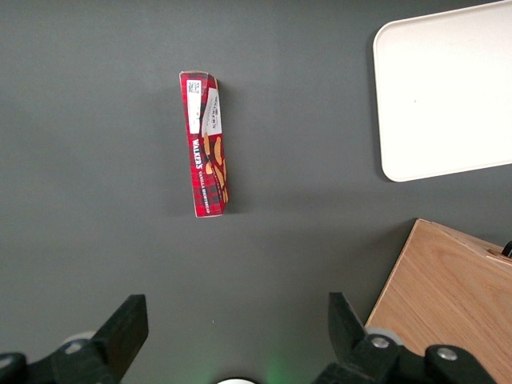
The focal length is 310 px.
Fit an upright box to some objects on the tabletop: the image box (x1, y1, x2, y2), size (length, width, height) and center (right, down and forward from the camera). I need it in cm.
red Walkers cookie box: [180, 71, 229, 218], [20.6, 4.6, 11.0], [-7.5, -7.5, 49.9] cm

